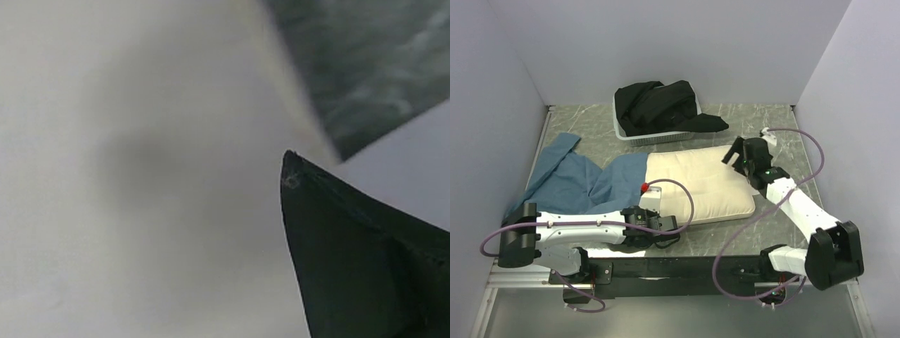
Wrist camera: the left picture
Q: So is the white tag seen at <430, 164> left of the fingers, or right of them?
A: right
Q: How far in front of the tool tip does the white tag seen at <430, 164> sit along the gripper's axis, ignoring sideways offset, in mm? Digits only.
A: 47
